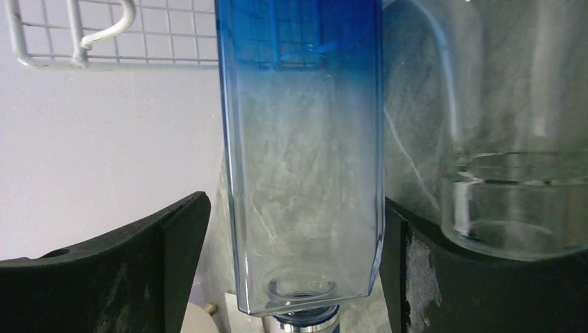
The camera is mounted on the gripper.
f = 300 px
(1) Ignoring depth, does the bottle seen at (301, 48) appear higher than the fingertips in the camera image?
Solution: Yes.
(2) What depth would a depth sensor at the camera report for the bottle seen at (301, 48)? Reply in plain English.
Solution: Depth: 4.1 inches.
